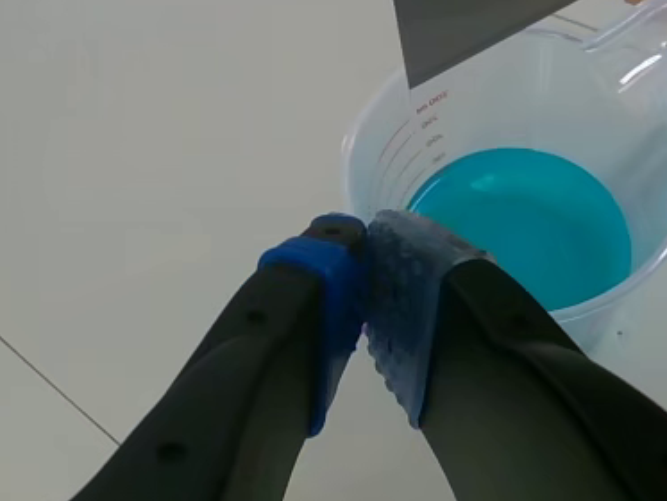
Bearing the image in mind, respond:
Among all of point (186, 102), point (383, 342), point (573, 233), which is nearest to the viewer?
point (383, 342)

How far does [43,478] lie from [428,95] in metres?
0.205

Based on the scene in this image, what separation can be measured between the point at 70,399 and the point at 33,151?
13.3cm

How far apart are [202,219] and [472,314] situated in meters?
0.224

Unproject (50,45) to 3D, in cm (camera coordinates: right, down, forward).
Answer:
(-15.4, -11.1, 37.0)

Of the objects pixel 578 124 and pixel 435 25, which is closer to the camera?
pixel 435 25

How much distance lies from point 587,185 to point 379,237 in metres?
0.150

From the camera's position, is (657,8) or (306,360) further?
(657,8)

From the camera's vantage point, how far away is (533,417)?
3.22 inches

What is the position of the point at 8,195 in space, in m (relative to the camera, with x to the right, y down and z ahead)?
(-0.159, -0.027, 0.334)

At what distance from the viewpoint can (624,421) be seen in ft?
0.243

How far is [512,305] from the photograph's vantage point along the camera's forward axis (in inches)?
3.87

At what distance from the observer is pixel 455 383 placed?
0.102 m

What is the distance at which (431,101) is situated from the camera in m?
0.231

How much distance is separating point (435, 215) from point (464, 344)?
0.169m

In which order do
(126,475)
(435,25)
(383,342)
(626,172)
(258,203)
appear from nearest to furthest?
(126,475), (383,342), (435,25), (626,172), (258,203)

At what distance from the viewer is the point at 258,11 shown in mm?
349

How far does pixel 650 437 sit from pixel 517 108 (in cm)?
18.4

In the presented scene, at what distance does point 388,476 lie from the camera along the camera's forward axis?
246 millimetres

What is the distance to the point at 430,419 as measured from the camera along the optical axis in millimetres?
113

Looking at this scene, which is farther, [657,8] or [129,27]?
[129,27]

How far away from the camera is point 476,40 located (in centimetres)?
17.7

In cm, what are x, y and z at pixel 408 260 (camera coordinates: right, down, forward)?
(1.2, 0.1, 11.4)
